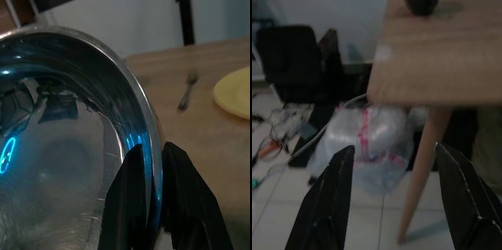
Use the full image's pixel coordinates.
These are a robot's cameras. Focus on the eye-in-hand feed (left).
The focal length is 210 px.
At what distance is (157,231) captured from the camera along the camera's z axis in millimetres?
73

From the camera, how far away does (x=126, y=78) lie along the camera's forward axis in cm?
8.9

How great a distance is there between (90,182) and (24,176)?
5.1 cm

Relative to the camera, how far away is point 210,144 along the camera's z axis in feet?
0.818

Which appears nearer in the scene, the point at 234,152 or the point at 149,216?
the point at 149,216

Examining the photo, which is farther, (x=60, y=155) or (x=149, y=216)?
(x=60, y=155)

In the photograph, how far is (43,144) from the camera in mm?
144

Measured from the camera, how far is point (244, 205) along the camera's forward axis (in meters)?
0.179

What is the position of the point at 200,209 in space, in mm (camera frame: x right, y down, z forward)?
(23, 26, 65)

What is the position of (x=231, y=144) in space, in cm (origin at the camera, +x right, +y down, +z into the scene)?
(12.3, 2.2, 24.1)

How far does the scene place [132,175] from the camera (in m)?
0.073

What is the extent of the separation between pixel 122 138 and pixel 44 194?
6.2 cm

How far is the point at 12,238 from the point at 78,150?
6.8 cm

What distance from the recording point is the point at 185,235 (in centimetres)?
6.4

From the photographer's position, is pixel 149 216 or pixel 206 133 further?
pixel 206 133

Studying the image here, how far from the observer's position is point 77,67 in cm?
12.4
